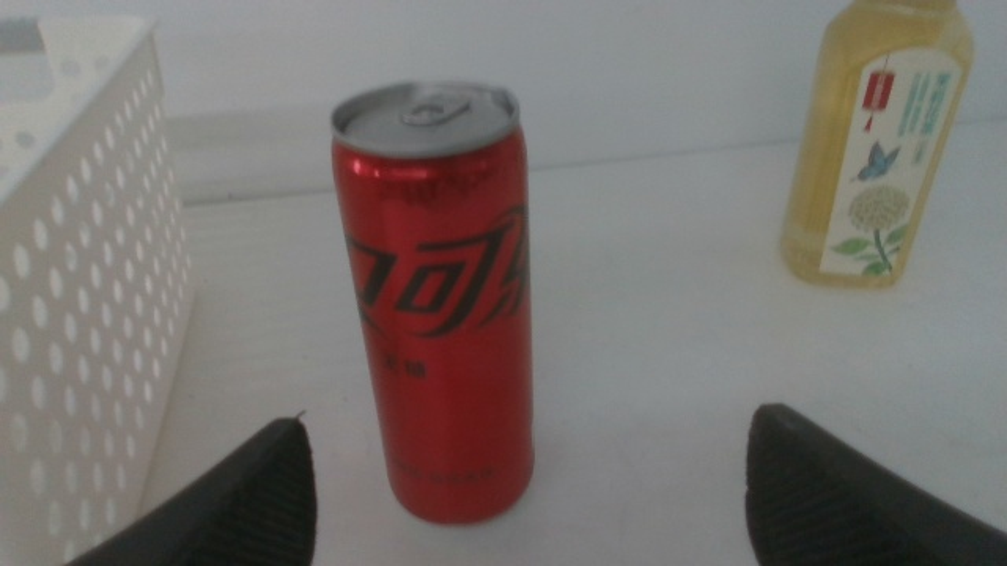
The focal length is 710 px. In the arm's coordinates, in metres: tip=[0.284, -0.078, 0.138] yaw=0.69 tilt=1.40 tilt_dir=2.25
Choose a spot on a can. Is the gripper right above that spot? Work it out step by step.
Can: at (436, 299)
Where the gripper would land: below the picture
Error right in the picture ≈ -0.021 m
Error up in the picture ≈ 0.076 m
Picture right, in the arm's axes = (cos(yaw), sin(yaw)) = (cos(0.69), sin(0.69)) = (0.771, 0.637)
Picture up, in the arm's axes = (-sin(yaw), cos(yaw)) = (-0.637, 0.771)
Move = error right · picture right + error up · picture up = -0.021 · (0.771, 0.637) + 0.076 · (-0.637, 0.771) = (-0.065, 0.045) m
Goal = tip + move = (0.284, -0.078) + (-0.065, 0.045) = (0.219, -0.033) m
Length of the move = √((-0.065)² + 0.045²) = 0.079 m
Lined up (within 0.02 m)? 0.079 ≥ 0.02, so no
